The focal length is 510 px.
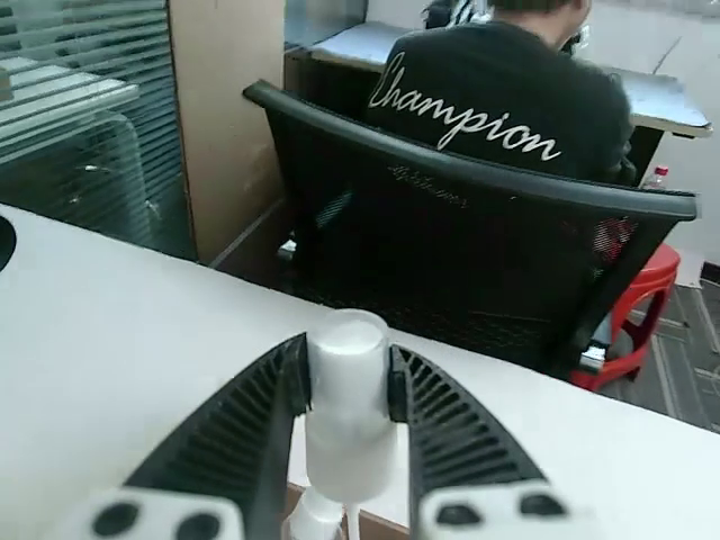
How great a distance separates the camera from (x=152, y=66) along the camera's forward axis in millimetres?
1070

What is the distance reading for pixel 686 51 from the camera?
1.562 meters

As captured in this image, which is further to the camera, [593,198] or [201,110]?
[201,110]

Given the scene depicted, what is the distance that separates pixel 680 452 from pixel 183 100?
3.196 feet

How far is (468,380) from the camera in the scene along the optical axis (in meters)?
0.488

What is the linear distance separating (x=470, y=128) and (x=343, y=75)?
0.890 m

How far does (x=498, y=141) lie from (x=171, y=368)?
496 mm

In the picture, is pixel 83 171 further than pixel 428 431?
Yes

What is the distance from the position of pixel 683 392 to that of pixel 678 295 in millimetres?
511

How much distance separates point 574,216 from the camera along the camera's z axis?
47.9 cm

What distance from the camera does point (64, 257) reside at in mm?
580

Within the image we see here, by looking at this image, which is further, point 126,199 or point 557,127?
point 126,199

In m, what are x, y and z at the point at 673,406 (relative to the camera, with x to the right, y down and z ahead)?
(0.886, 0.395, 1.423)

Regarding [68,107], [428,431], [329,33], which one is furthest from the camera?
[329,33]

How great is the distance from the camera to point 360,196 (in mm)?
588

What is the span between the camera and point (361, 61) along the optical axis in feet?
4.512

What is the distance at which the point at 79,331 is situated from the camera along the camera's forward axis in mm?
493

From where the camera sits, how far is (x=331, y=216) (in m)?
0.645

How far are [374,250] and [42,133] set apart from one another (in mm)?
643

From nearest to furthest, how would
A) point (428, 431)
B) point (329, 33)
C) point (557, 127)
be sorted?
point (428, 431), point (557, 127), point (329, 33)

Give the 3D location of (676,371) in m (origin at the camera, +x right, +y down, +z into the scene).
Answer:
(0.966, 0.321, 1.536)

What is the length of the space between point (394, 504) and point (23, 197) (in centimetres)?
82.9

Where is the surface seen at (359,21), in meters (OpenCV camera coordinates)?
(0.016, -0.807, 1.703)
